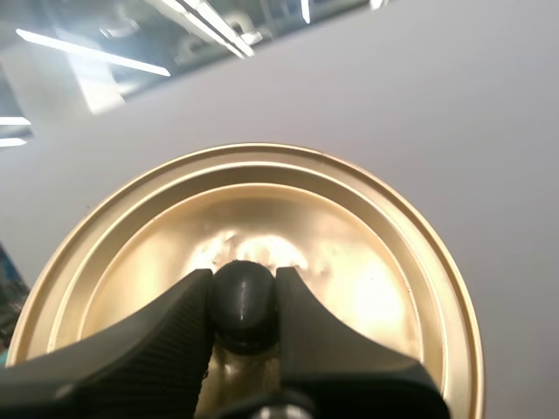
- I'm trying to figure out if pixel (449, 283) or pixel (310, 239) is closer to the camera. Which? Tell me briefly.
- I'd say pixel (449, 283).
- Given pixel (375, 127) and pixel (404, 316), return the one closer to the camera. Tell me briefly.
- Pretty sure it's pixel (404, 316).
- Does pixel (375, 92) lie beyond 0.2 metres of the camera? (Y/N)
- Y.
- Find the distance between pixel (303, 69) and the camera. (in meters) Tell me briefly.
- Pixel (303, 69) sits about 0.385 metres away.
